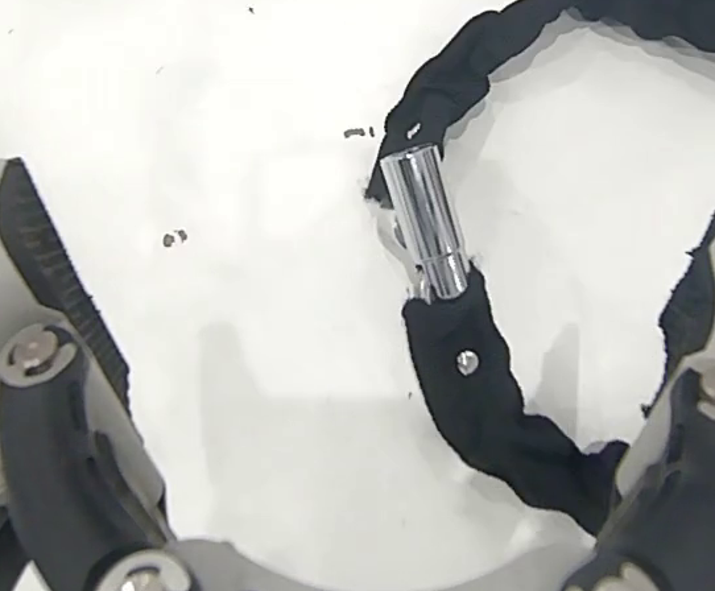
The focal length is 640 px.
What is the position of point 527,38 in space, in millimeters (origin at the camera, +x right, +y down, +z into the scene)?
(64, -96, 225)

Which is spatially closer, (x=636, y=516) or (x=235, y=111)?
(x=636, y=516)

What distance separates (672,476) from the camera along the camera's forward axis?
7.9 cm

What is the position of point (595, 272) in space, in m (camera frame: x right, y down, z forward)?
(0.083, -0.008, 0.218)

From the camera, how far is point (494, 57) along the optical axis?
0.227 metres

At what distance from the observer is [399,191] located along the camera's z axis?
0.194m

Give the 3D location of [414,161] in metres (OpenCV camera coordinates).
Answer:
(0.018, -0.041, 0.191)

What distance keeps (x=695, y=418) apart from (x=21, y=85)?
28.5 centimetres

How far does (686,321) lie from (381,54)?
0.181m

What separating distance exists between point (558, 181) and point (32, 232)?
18.0 centimetres

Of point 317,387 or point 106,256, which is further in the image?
point 106,256

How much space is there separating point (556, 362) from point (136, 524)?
164mm

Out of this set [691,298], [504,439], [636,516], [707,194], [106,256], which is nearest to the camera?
[636,516]

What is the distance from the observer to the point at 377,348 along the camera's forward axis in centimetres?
22.2

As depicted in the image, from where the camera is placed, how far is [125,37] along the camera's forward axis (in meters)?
0.265

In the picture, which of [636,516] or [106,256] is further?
[106,256]

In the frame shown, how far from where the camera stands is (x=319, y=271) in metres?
0.230

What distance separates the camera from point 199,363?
0.229 m

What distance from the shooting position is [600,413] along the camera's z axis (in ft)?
0.683

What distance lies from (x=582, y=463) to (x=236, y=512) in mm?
109

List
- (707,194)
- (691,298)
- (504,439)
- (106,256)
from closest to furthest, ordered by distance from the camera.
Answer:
1. (691,298)
2. (504,439)
3. (707,194)
4. (106,256)

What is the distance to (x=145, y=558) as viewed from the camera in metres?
0.067

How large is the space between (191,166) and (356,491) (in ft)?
0.438
